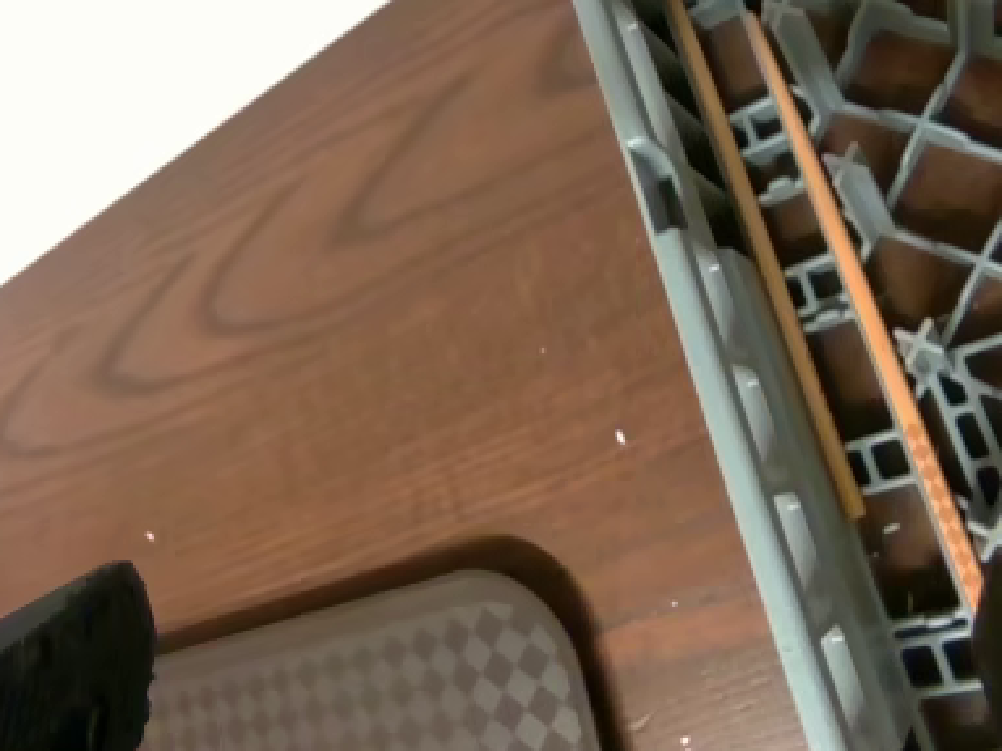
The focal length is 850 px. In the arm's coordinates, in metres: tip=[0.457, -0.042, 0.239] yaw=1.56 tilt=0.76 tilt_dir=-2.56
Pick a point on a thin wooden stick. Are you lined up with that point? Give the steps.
Thin wooden stick: at (833, 454)
Going straight down, the gripper lands at: (842, 529)
Gap right in the picture ≈ -0.005 m
Gap up in the picture ≈ 0.025 m
Picture right, in the arm's axes = (cos(yaw), sin(yaw)) = (cos(1.56), sin(1.56)) = (0.011, 1.000)
Picture up, in the arm's axes = (-sin(yaw), cos(yaw)) = (-1.000, 0.011)
Move = gap right × picture right + gap up × picture up = -0.005 × (0.011, 1.000) + 0.025 × (-1.000, 0.011) = (-0.025, -0.005) m
New position = tip + move = (0.457, -0.042) + (-0.025, -0.005) = (0.432, -0.047) m
Length of the move = √((-0.025)² + (-0.005)²) = 0.025 m
Lined up (within 0.02 m)? 0.025 ≥ 0.02, so no
